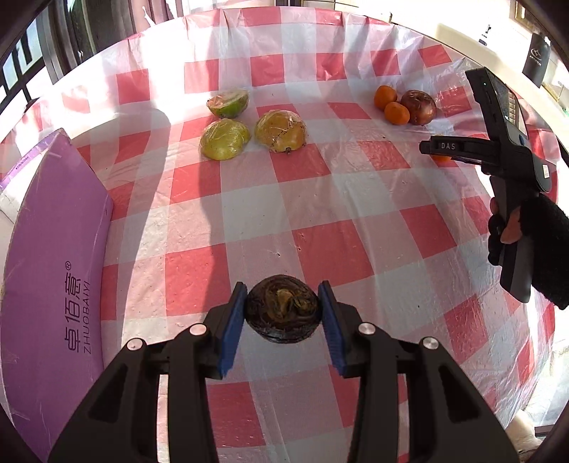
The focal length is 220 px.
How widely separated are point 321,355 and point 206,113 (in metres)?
0.346

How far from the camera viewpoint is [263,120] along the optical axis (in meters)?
0.227

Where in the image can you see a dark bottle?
(537,59)

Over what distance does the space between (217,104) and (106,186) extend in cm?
18.7

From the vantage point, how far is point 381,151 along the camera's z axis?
0.247 m

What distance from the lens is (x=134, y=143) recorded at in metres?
0.261

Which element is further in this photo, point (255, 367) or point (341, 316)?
point (255, 367)

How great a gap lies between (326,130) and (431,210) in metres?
0.165

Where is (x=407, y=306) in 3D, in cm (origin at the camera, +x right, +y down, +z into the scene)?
(10.2, 5.9, 15.4)

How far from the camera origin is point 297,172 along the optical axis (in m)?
0.222

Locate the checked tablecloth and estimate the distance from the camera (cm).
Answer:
(320, 199), 20.4 cm

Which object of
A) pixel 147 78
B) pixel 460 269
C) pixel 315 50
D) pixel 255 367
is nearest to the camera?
pixel 255 367

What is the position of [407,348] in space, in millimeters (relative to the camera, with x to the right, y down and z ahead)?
(50, 46, 70)

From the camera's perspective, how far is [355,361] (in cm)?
6.6

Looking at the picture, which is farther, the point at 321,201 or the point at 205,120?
the point at 205,120

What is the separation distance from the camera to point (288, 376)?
130 mm

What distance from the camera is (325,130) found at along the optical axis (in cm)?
26.4

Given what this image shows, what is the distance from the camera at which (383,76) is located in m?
0.294

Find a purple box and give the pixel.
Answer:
(53,271)

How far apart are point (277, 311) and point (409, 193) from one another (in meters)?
0.198
